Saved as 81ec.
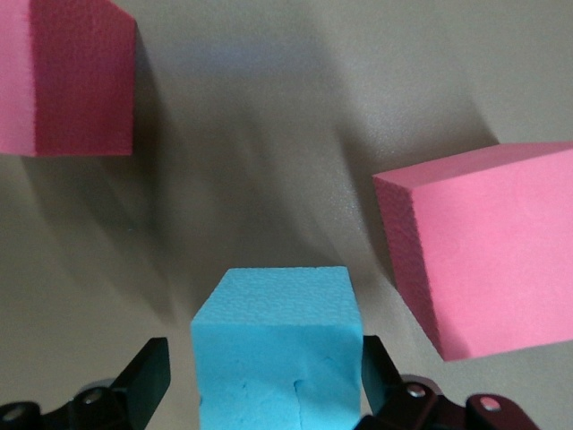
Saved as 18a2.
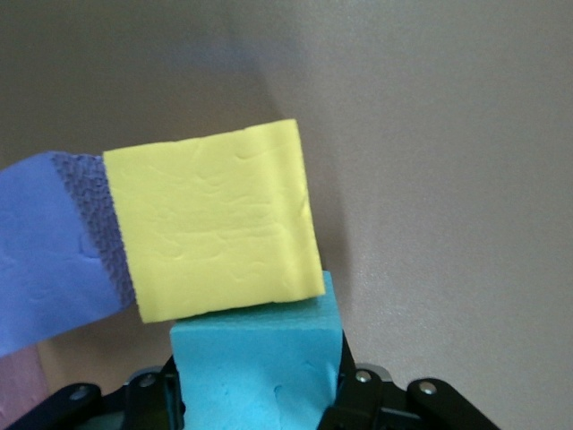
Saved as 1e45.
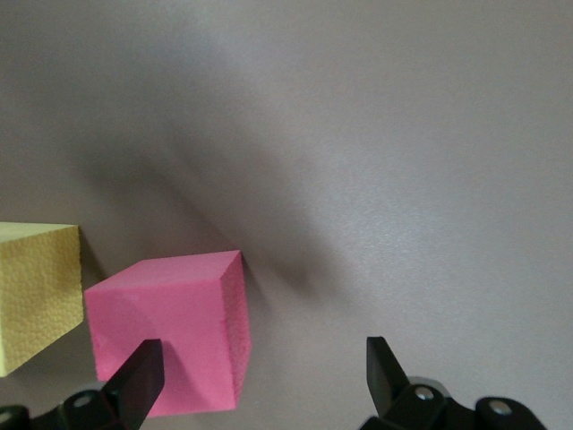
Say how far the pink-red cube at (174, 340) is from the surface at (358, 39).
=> Estimated: 17.9 cm.
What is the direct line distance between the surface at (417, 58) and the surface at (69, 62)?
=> The distance is about 19.3 cm.
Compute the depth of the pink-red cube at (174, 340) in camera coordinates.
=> It's about 14.7 cm away.
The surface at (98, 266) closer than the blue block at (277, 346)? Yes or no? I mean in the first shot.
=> no
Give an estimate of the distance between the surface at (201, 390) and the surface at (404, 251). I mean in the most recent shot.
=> Best guess: 13.1 cm.
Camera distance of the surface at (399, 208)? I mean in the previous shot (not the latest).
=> The surface at (399, 208) sits about 17.0 cm away.
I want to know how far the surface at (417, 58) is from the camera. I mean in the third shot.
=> Depth: 19.1 cm.
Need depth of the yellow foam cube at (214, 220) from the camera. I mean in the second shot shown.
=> 11.1 cm.
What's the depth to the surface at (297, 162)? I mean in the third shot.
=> 19.7 cm.
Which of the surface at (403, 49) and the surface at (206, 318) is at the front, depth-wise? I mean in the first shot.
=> The closer one is the surface at (206, 318).
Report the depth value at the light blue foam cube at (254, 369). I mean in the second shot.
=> Maybe 11.4 cm.
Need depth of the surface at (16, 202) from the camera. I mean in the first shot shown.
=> Close to 16.9 cm.
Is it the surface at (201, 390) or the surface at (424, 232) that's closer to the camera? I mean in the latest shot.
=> The surface at (201, 390).
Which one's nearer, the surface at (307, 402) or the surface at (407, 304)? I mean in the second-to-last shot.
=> It's the surface at (307, 402).
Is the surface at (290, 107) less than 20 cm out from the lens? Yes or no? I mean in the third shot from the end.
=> yes
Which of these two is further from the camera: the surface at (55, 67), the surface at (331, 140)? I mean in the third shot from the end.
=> The surface at (331, 140) is deeper.
